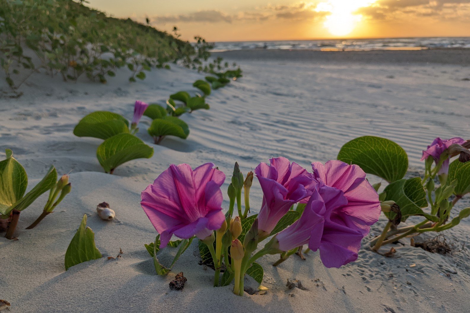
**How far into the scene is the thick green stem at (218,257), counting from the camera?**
28.2cm

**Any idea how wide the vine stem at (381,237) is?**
0.4cm

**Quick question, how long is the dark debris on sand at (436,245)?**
3.4cm

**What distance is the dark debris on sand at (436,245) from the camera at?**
40.7cm

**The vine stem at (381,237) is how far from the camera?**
39.2cm

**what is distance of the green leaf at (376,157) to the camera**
41.6cm

